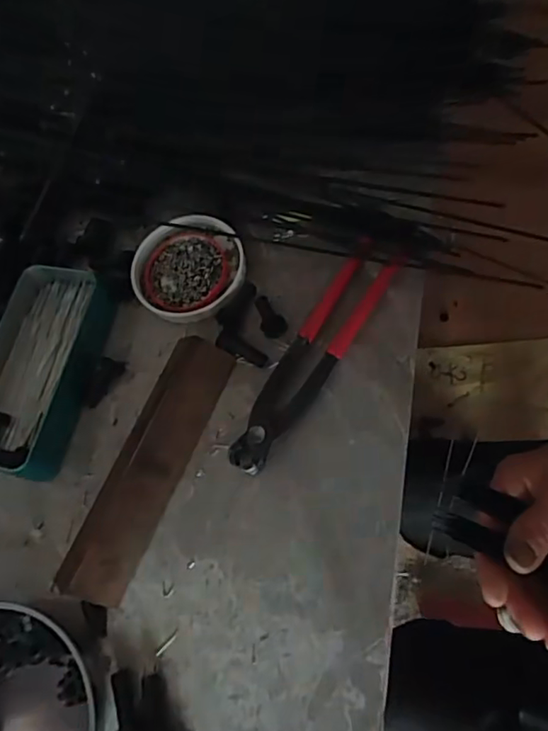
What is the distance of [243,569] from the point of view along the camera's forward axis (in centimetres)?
36.9

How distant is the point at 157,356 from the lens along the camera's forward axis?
44.0cm

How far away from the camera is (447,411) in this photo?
3.877ft

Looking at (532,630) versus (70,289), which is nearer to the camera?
(532,630)

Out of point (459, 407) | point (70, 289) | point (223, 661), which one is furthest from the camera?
point (459, 407)

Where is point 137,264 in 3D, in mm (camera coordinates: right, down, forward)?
(-108, -81, 458)

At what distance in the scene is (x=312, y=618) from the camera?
35.0cm

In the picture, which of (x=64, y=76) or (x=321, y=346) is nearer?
(x=321, y=346)

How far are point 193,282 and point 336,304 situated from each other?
0.373ft

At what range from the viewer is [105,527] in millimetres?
373

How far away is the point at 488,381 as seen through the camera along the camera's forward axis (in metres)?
1.194

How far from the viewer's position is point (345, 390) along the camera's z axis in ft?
1.297

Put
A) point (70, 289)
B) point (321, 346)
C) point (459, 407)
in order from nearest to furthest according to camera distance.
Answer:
point (321, 346) → point (70, 289) → point (459, 407)

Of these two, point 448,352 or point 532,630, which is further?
point 448,352

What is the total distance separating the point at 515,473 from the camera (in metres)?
0.344

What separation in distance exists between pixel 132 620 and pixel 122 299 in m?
0.234

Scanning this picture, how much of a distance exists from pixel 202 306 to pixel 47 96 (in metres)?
0.243

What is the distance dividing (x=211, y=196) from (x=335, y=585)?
309mm

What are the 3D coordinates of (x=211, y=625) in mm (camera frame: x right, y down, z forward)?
(-38, 162, 362)

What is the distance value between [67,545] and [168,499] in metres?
0.074

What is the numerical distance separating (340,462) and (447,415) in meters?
0.861

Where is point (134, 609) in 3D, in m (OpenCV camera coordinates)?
(-0.088, 0.156, 0.375)

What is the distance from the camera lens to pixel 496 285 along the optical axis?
122.8cm
